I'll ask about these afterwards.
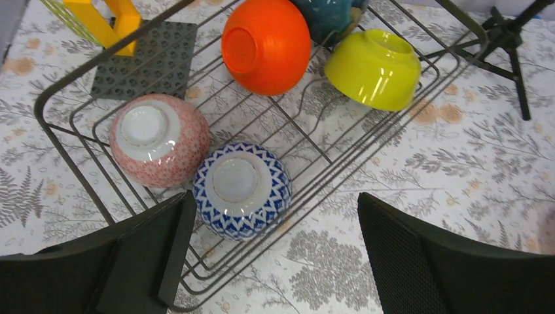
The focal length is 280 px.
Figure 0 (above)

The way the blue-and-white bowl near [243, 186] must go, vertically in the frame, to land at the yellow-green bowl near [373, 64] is up.
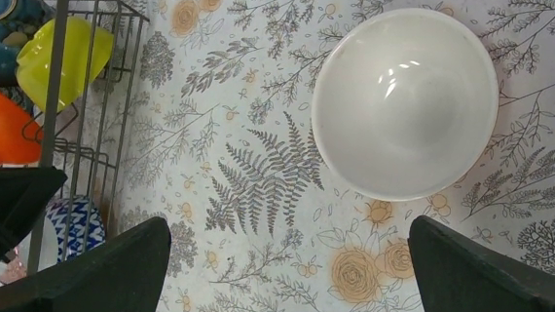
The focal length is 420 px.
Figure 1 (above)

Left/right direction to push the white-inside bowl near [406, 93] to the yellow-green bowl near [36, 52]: left.
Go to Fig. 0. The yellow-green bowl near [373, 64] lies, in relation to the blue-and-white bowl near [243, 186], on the right side of it in the image.
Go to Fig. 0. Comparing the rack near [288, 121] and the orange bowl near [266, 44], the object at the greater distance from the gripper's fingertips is the rack.
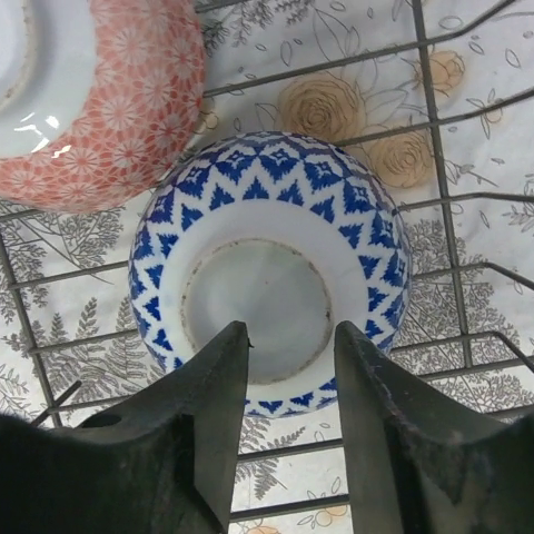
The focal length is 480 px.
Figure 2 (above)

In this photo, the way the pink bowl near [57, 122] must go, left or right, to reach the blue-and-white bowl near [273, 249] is right.
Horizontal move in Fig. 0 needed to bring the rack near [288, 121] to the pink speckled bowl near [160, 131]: left.
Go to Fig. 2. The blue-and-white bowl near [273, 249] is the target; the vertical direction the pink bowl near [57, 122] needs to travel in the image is down.
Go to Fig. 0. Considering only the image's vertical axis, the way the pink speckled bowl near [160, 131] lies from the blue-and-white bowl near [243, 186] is up.
